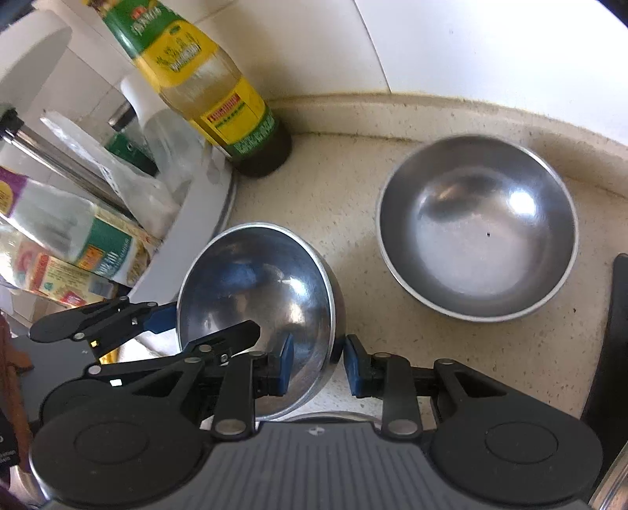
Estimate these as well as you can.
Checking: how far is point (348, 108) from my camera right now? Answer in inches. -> I'd say 9.1 inches.
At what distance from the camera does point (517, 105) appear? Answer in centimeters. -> The depth is 15.2 centimeters.
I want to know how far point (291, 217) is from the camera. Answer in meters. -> Somewhere near 0.258 meters.
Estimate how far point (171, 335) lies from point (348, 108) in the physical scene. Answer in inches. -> 11.0 inches
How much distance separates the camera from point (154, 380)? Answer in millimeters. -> Roughly 71 millimeters.
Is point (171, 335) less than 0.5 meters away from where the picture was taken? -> yep
